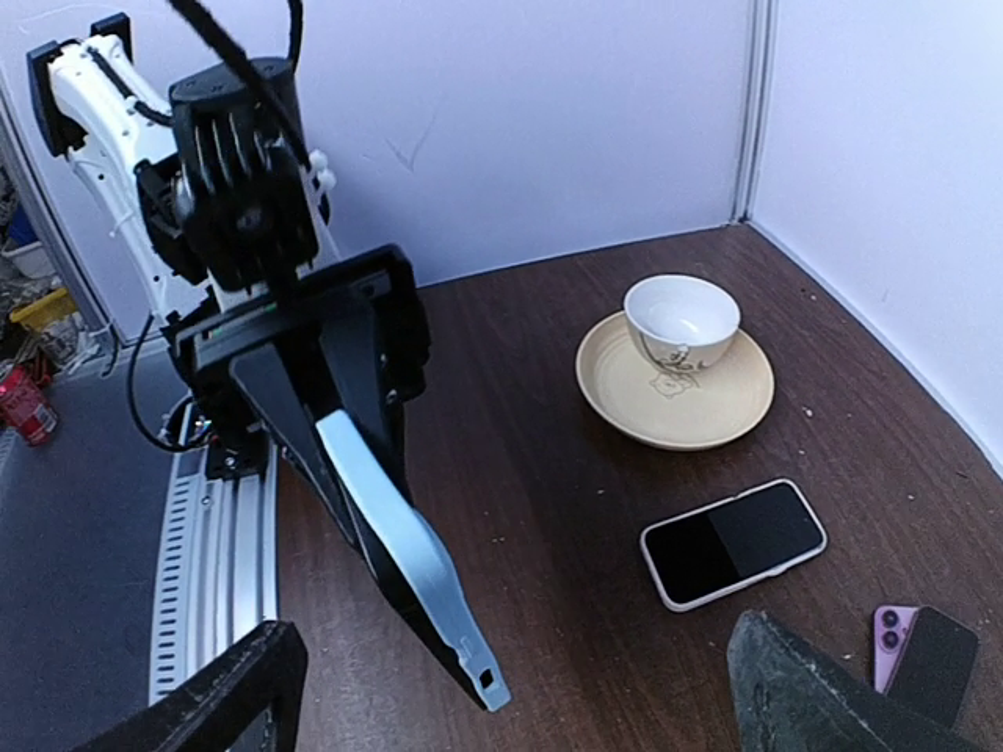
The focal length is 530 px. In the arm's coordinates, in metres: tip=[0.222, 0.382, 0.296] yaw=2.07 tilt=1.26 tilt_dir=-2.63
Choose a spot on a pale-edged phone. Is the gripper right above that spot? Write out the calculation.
Pale-edged phone: pixel (709, 552)
Where the gripper would land: below the picture
Error right in the picture ≈ 0.136 m
Error up in the picture ≈ 0.157 m
Picture right, in the arm's axes = (cos(yaw), sin(yaw)) = (cos(2.07), sin(2.07)) = (-0.479, 0.878)
Picture up, in the arm's axes = (-sin(yaw), cos(yaw)) = (-0.878, -0.479)
Move = error right * picture right + error up * picture up = 0.136 * (-0.479, 0.878) + 0.157 * (-0.878, -0.479) = (-0.203, 0.044) m
Goal = tip + move = (0.222, 0.382) + (-0.203, 0.044) = (0.019, 0.426) m
Length of the move = sqrt((-0.203)^2 + 0.044^2) = 0.208 m
Lined up (within 0.02 m)? 0.208 >= 0.02, so no
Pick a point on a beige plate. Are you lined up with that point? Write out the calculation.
Beige plate: pixel (669, 411)
Where the gripper would land: below the picture
Error right in the picture ≈ 0.136 m
Error up in the picture ≈ 0.313 m
Picture right, in the arm's axes = (cos(yaw), sin(yaw)) = (cos(2.07), sin(2.07)) = (-0.479, 0.878)
Picture up, in the arm's axes = (-sin(yaw), cos(yaw)) = (-0.878, -0.479)
Move = error right * picture right + error up * picture up = 0.136 * (-0.479, 0.878) + 0.313 * (-0.878, -0.479) = (-0.340, -0.031) m
Goal = tip + move = (0.222, 0.382) + (-0.340, -0.031) = (-0.118, 0.351) m
Length of the move = sqrt((-0.340)^2 + (-0.031)^2) = 0.341 m
Lined up (within 0.02 m)? 0.341 >= 0.02, so no
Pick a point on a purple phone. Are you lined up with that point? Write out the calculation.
Purple phone: pixel (894, 619)
Where the gripper would land: below the picture
Error right in the picture ≈ 0.281 m
Error up in the picture ≈ 0.069 m
Picture right, in the arm's axes = (cos(yaw), sin(yaw)) = (cos(2.07), sin(2.07)) = (-0.479, 0.878)
Picture up, in the arm's axes = (-sin(yaw), cos(yaw)) = (-0.878, -0.479)
Move = error right * picture right + error up * picture up = 0.281 * (-0.479, 0.878) + 0.069 * (-0.878, -0.479) = (-0.195, 0.214) m
Goal = tip + move = (0.222, 0.382) + (-0.195, 0.214) = (0.027, 0.596) m
Length of the move = sqrt((-0.195)^2 + 0.214^2) = 0.290 m
Lined up (within 0.02 m)? 0.290 >= 0.02, so no
